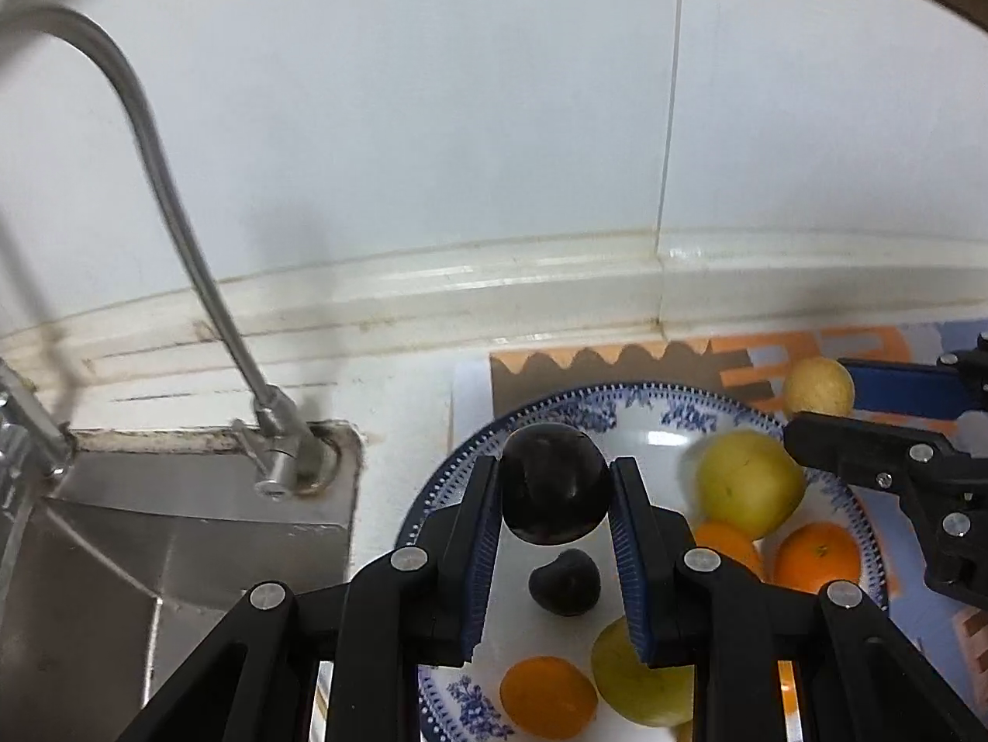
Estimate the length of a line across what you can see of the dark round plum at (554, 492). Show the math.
Real size ≈ 3.0 cm
Endpoints: (554, 423), (554, 546)
Size in the image = 546 - 423 = 123 px
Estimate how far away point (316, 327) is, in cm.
27.3
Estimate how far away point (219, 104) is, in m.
0.180
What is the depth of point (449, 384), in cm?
26.8
